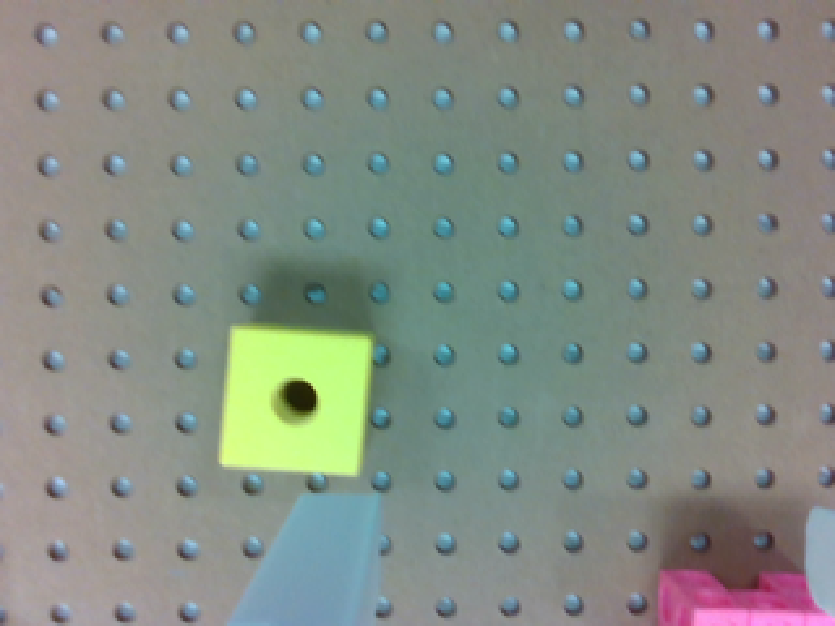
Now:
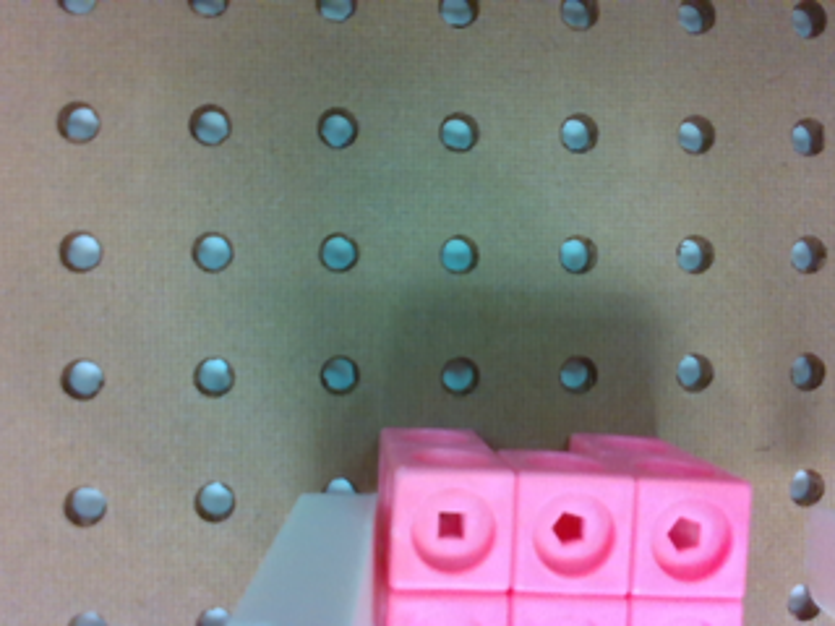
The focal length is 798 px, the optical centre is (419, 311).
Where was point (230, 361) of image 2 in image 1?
[581, 534]
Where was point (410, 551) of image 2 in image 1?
out of view
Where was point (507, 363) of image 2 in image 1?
[725, 535]
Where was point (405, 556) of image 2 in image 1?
out of view
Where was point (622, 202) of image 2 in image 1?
[786, 449]
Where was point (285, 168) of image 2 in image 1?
[609, 436]
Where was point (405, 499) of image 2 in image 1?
[700, 623]
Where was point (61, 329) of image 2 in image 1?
[500, 520]
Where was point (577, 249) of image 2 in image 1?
[762, 473]
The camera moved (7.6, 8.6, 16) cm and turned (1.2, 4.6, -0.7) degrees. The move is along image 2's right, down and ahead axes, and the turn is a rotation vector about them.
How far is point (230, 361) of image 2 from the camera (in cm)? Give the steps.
Match in image 1: (581, 534)
Lens distortion: small
Without the rotation = (581, 534) rotated by (-1.2, -4.6, 0.7) degrees = (513, 551)
Parallax in x = 513 - 230 = 283 px
Pixels from centre = 513 - 419 = 94 px
Depth = (focal length * move right - pixels from centre * move ahead) / parallax = (798 * 7.6 - 94 * 16) / 283 = (6064.8 - 1504) / 283 = 4560.8 / 283 = 16.1 cm
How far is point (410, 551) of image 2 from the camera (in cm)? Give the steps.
Match in image 1: out of view, so can't triangulate
Depth by eye: about 12.7 cm
